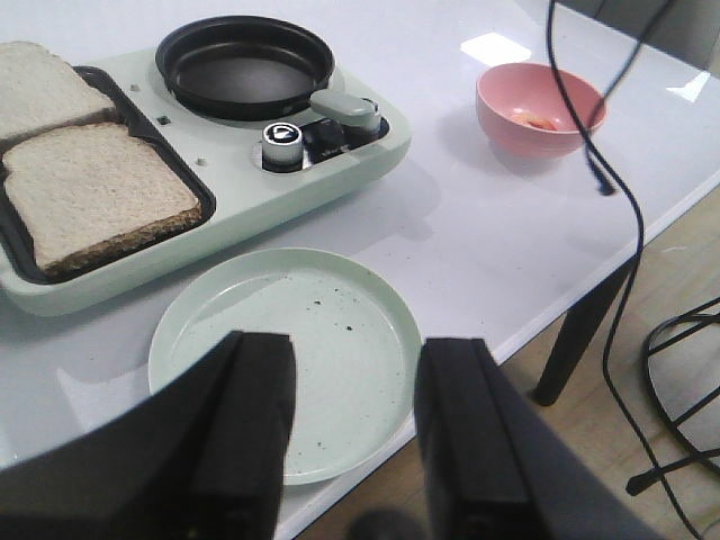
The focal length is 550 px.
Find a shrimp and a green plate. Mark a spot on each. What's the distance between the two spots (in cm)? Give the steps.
Shrimp: pixel (540, 118), depth ~ 60.8 cm
Green plate: pixel (339, 326), depth ~ 41.5 cm
Difference across the image ~ 29.1 cm
Depth difference = 60.8 - 41.5 = 19.3 cm
Distance = sqrt(difference across the image**2 + depth difference**2) = sqrt(29.1**2 + 19.3**2) = 34.9 cm
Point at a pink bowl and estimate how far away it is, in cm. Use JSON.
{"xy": [512, 95], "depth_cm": 60.5}
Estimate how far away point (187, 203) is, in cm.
38.9
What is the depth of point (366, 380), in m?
0.386
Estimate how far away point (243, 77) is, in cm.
54.5
